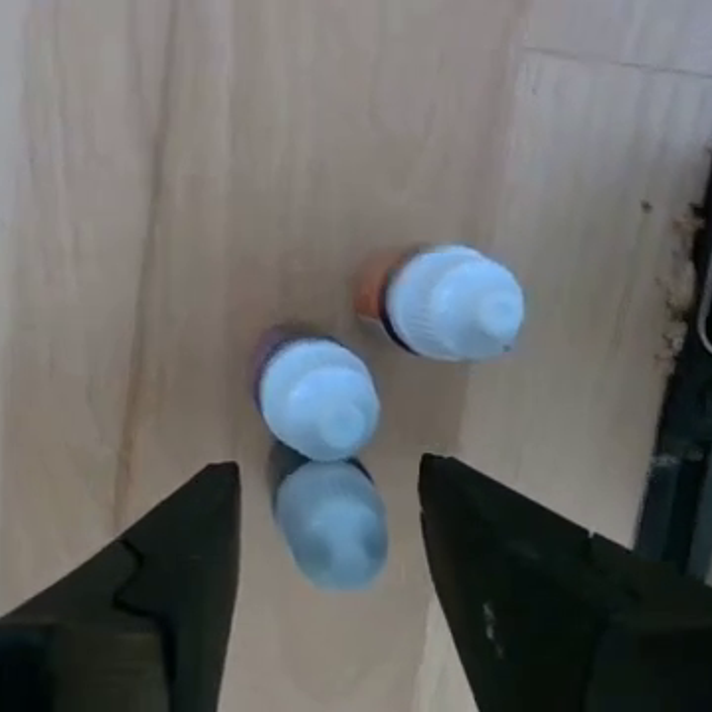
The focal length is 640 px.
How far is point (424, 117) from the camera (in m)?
0.12
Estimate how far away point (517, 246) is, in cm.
12.9
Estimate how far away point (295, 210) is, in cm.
12.5
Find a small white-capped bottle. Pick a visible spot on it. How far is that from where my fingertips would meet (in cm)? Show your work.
Where the fingertips would meet: pixel (325, 475), depth ≈ 11.0 cm
Small white-capped bottle: pixel (440, 295), depth ≈ 9.0 cm
Ahead = object depth - fingertip depth = 9.0 - 11.0 = -2.0 cm
Right of the fingertips ≈ 1.4 cm
Down from the fingertips ≈ -2.9 cm
Distance = √(ahead² + right² + down²) = √((-2.0)² + 1.4² + (-2.9)²) = 3.8 cm
